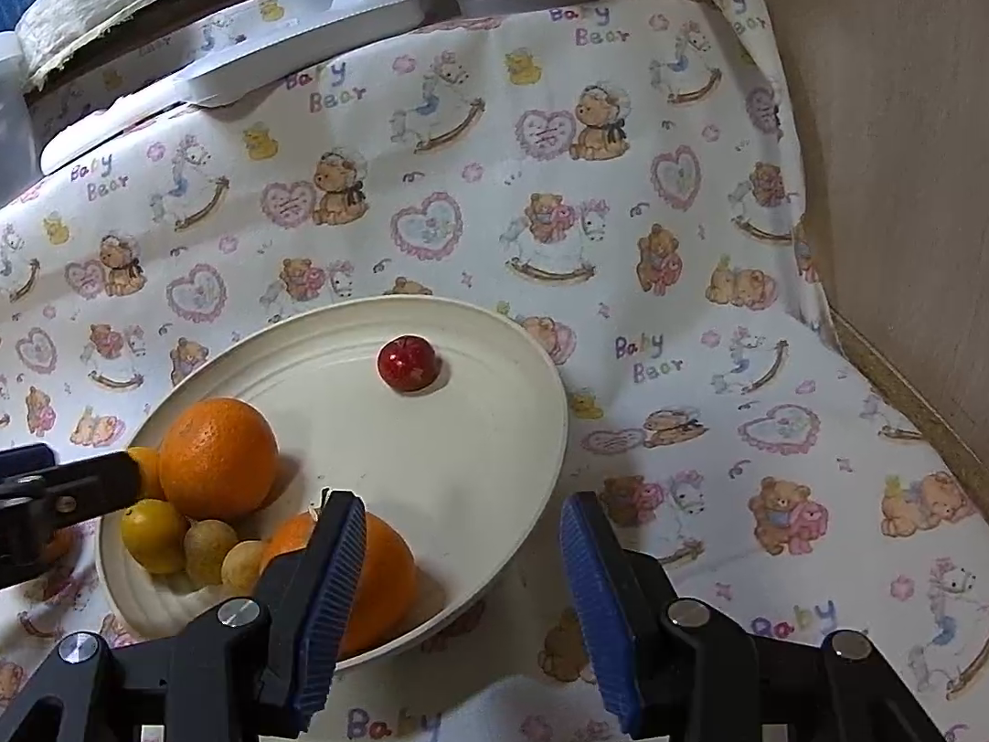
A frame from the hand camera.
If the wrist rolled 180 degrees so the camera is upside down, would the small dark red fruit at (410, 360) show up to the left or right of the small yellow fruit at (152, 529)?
left

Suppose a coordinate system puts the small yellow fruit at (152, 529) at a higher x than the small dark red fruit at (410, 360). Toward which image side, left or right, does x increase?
left

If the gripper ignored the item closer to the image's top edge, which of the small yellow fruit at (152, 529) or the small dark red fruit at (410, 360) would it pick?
the small yellow fruit

